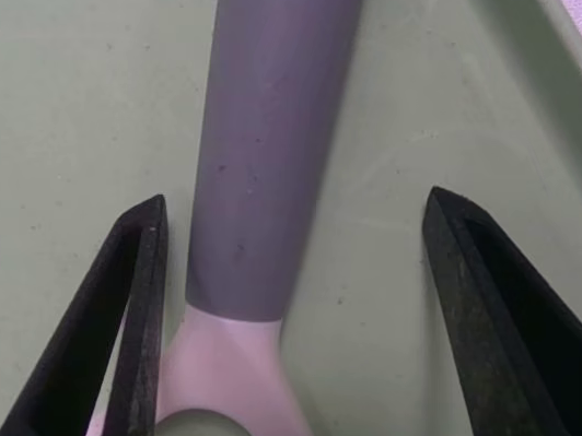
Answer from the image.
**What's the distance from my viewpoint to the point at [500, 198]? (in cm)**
14 centimeters or so.

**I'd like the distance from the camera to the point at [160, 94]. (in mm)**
The camera is 141 millimeters from the point at [160, 94].

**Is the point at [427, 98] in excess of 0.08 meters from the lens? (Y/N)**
Y

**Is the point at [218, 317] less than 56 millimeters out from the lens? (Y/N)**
N

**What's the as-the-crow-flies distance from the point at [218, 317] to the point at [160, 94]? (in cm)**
roughly 5 centimeters

